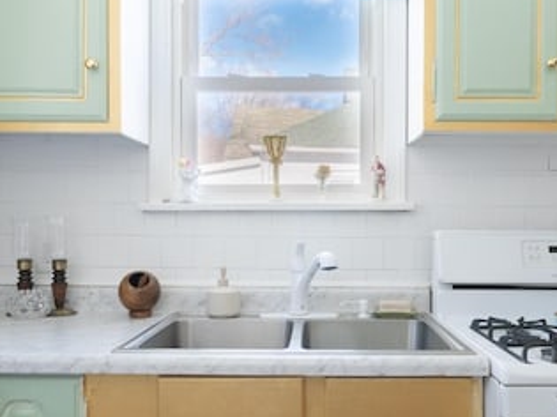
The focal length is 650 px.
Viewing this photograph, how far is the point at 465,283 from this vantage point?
6.76 ft

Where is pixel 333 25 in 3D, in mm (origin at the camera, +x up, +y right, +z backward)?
(660, 201, -2346)

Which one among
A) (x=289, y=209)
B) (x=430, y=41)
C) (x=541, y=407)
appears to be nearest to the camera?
(x=541, y=407)

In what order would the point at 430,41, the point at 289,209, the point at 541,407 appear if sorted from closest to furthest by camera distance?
the point at 541,407 < the point at 430,41 < the point at 289,209

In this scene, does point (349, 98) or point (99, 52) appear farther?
point (349, 98)

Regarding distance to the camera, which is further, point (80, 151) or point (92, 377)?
point (80, 151)

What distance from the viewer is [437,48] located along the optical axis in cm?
187

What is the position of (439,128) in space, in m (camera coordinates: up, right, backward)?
(0.24, 0.48, -1.90)

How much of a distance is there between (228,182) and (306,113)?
375mm

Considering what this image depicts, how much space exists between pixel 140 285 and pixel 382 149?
96cm

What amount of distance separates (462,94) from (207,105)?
3.04 feet

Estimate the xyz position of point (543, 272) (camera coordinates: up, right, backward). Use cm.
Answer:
(-21, 86, -205)

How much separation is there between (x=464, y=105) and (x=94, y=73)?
1087 mm

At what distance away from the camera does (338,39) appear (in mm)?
2343

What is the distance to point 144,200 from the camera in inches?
89.9

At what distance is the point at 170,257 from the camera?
2.26m

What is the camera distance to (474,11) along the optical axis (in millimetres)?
1864

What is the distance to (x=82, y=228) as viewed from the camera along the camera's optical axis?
229 centimetres

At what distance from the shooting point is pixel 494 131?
6.18 feet

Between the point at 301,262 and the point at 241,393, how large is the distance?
0.61m

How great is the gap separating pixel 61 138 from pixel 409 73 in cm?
122

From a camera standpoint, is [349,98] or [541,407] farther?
[349,98]

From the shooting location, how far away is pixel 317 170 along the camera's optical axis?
2.30m
